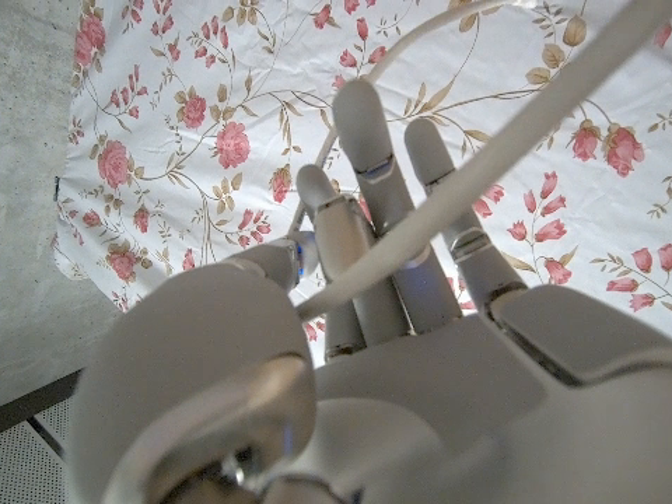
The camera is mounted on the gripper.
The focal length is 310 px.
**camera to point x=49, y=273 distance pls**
roughly 89.5 centimeters

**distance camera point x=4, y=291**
roughly 83.3 centimeters

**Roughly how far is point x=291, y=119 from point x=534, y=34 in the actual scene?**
roughly 27.9 centimeters

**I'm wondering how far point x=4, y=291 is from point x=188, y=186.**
roughly 70.0 centimeters

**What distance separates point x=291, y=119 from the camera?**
roughly 41.8 centimeters

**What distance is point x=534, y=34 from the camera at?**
roughly 29.5 centimeters

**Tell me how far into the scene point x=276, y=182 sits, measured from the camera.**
roughly 43.7 centimeters

